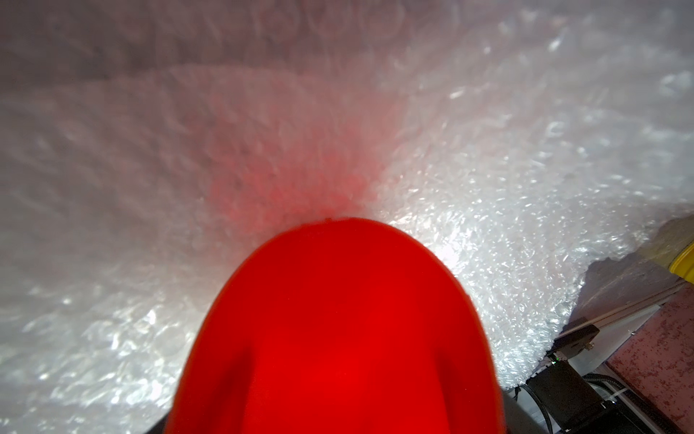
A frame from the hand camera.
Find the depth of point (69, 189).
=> Approximately 70 millimetres.
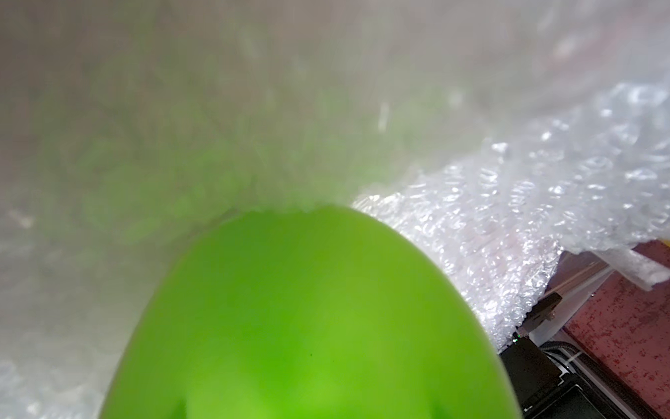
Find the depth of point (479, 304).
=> Approximately 182 millimetres.
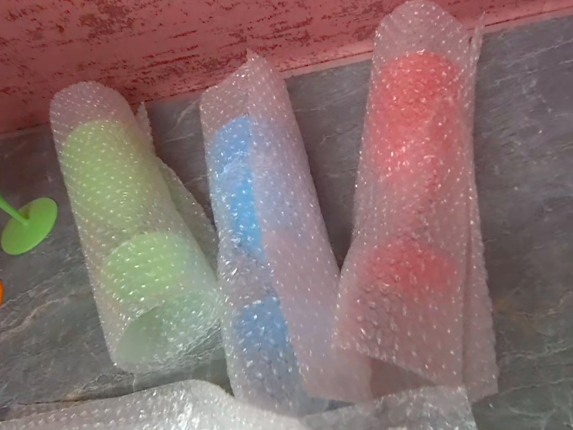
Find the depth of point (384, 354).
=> Approximately 250 millimetres.
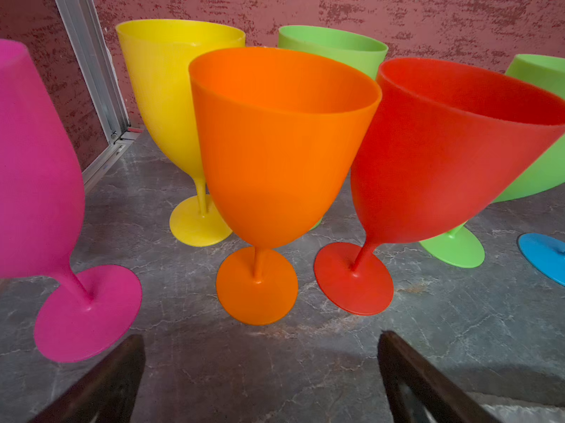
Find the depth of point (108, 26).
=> Approximately 329 millimetres.
